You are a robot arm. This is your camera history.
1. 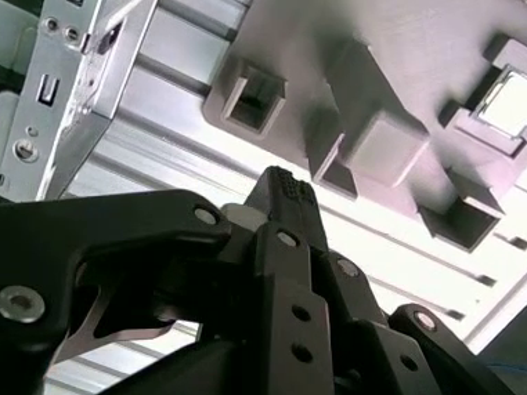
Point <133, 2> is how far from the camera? Around 241 mm.
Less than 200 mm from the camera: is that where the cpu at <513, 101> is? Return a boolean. false
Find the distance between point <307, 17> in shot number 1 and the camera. Estimated at 342 mm.
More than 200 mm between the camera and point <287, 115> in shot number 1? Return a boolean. true
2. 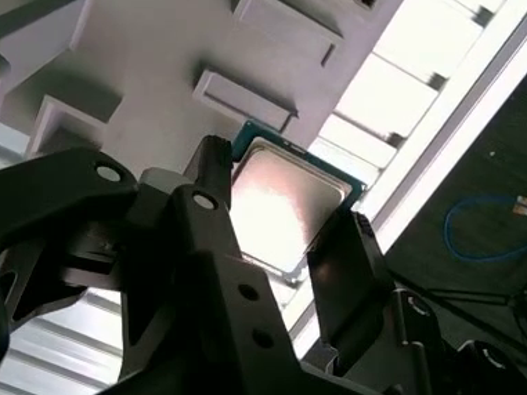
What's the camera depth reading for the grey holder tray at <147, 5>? It's 288 mm away.
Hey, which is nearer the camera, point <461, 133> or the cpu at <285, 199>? The cpu at <285, 199> is the nearer one.
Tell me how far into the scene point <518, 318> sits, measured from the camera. Maybe 1279 mm.
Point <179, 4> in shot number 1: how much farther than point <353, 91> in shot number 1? Around 55 mm, I think.
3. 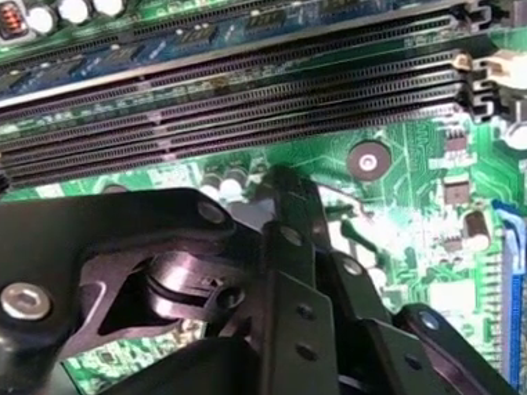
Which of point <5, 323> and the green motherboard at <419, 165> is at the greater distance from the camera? The green motherboard at <419, 165>, I'd say.
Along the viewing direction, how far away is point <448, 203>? Depth: 155 mm.
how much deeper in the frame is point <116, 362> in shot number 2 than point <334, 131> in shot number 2 It's 82 mm deeper.
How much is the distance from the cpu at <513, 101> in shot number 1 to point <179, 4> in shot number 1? Roughly 217 mm in a straight line.
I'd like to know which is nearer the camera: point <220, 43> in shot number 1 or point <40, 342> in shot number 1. The closer one is point <40, 342> in shot number 1.
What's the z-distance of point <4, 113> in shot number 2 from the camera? Maybe 314 mm.
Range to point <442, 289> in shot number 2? 1356 mm or so.
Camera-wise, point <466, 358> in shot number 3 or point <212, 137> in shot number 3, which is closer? Should be point <466, 358> in shot number 3.
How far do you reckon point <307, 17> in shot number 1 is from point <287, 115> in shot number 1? ~63 mm
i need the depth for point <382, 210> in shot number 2 Somewhere near 355 mm.
